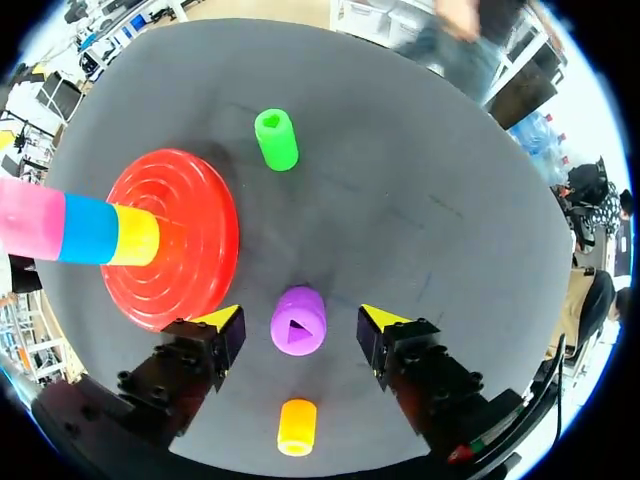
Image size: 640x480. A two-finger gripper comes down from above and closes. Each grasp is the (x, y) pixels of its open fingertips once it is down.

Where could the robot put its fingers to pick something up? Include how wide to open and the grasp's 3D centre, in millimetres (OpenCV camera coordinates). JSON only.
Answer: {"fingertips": [[249, 155], [308, 138]], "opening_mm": 46, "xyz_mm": [-21, -64, 147]}

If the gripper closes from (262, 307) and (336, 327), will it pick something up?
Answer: Yes

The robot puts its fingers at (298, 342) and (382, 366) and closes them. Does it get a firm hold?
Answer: No

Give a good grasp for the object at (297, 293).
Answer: [[262, 306], [339, 321]]

